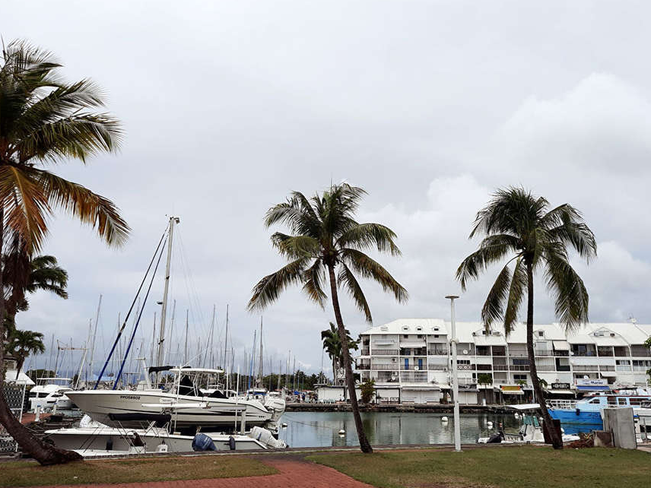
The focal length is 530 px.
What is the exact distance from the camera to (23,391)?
20.7m

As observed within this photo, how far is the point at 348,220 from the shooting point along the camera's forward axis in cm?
1965

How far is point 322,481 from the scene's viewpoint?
42.5 ft

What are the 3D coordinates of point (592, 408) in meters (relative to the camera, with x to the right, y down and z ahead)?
(22.82, 14.05, 44.05)

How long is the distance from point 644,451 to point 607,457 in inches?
138

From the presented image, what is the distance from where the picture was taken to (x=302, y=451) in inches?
785

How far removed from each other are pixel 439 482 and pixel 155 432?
16.2m

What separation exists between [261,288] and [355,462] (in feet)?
23.4

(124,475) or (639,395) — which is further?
(639,395)

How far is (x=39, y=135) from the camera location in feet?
43.9

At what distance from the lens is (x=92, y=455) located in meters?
20.1

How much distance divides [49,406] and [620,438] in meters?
46.9

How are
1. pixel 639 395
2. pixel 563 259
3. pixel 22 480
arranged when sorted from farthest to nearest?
pixel 639 395, pixel 563 259, pixel 22 480

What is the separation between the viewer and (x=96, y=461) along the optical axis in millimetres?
15226

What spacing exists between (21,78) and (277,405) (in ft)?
106

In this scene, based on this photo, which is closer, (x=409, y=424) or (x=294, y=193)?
(x=294, y=193)

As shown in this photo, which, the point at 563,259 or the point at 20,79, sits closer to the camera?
the point at 20,79

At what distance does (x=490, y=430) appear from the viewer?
49031 mm

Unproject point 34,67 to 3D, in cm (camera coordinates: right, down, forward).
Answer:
(-713, -434, 1350)

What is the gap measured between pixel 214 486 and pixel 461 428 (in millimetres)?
48762

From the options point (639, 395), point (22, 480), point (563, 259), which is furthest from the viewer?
point (639, 395)

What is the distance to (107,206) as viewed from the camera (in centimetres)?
1396

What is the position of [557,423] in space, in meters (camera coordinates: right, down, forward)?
(9.28, 7.15, 20.67)
